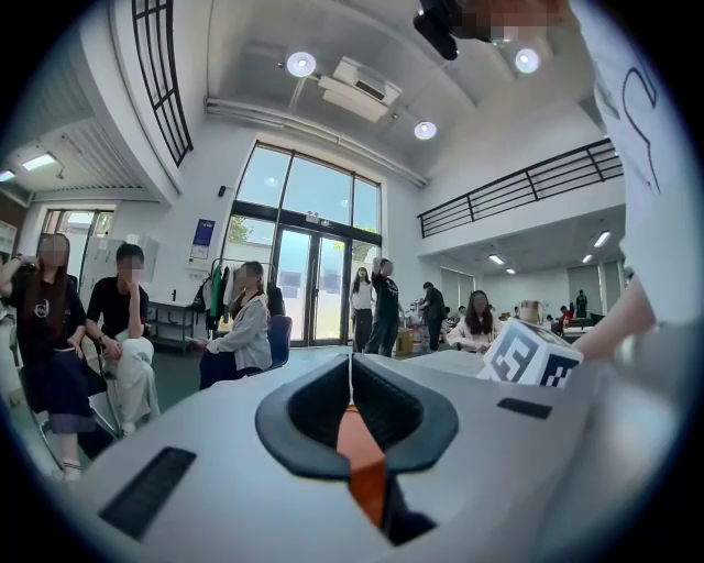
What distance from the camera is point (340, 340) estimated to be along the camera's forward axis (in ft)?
8.483

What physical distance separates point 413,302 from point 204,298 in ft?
10.672

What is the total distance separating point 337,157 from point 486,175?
2595mm

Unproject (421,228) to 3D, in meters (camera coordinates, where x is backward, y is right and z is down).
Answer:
(-3.247, 1.509, -1.022)

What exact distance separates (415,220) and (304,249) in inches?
92.30

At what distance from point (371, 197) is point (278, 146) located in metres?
1.929

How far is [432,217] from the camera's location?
9.857 feet

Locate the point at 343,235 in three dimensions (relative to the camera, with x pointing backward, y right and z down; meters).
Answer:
(-2.688, -0.105, -0.677)

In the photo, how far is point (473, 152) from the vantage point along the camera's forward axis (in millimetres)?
2139

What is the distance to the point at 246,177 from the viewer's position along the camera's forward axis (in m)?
2.013

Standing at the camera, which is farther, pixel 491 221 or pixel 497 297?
pixel 497 297

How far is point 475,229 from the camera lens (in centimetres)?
225.2

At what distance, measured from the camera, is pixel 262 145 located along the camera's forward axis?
2.125m

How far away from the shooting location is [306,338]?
234.9 cm

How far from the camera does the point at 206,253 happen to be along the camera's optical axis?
5.440 feet

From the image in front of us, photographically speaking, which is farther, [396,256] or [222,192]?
[396,256]

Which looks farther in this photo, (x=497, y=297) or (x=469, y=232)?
(x=497, y=297)

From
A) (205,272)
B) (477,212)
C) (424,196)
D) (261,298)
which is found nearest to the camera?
(261,298)

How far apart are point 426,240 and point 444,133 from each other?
2353 mm

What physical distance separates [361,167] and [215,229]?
2.641m

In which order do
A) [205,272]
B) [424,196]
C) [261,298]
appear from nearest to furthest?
[261,298] < [205,272] < [424,196]

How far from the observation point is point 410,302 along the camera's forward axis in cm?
298.3

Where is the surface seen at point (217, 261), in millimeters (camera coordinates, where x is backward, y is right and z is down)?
(-1745, -1667, -194)
